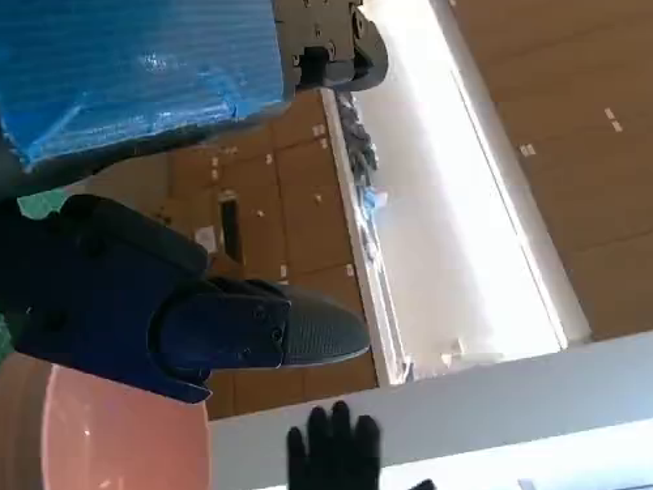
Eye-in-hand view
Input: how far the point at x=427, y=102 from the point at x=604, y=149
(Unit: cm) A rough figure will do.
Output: 89 cm
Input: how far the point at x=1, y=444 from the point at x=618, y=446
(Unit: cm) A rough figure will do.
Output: 101 cm
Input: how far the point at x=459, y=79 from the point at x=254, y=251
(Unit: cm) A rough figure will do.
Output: 127 cm
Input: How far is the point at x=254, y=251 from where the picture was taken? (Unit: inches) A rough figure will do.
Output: 84 in
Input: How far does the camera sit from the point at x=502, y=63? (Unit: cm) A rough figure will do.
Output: 227 cm
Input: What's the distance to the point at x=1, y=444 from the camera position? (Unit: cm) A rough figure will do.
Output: 26 cm
